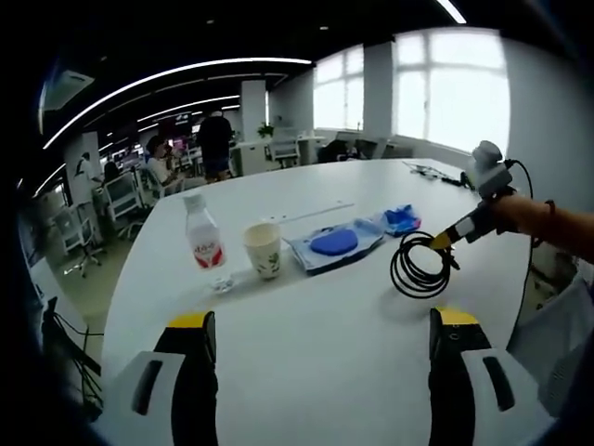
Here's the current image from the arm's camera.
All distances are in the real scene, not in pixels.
Query: Please give distance of the spot at (x=400, y=161) from the spot at (x=246, y=162).
Result: 234 centimetres
Query: Please give distance of the spot at (x=317, y=242) from the spot at (x=291, y=182).
Result: 50 centimetres
Query: Please give distance of the spot at (x=324, y=148) from the spot at (x=456, y=220).
Result: 249 centimetres
Query: closer one? the spot at (x=317, y=242) / the spot at (x=246, y=162)
Result: The spot at (x=317, y=242)
Query: Where along the depth axis is the spot at (x=400, y=161), counting from the camera?
Result: 140 centimetres
Query: How far is the spot at (x=291, y=182) from me, looking through this camera?
Result: 84 centimetres
Query: Looking at this photo, what's the depth of the spot at (x=267, y=75)?
Result: 413 centimetres
